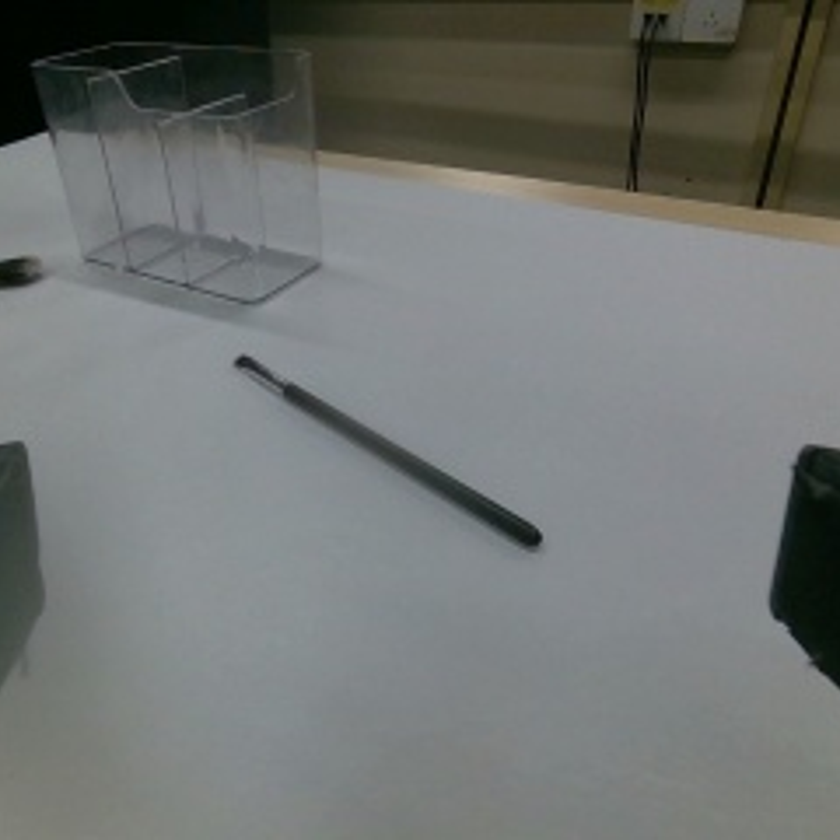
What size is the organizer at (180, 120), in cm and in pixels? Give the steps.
Actual size ~ 12.1 cm
Edge pixels: (170, 47), (185, 284)
Size in pixels = sqrt((185 - 170)**2 + (284 - 47)**2) = 237 px
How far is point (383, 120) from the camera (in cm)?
166.8
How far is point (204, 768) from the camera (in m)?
0.166
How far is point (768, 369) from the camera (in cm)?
27.9
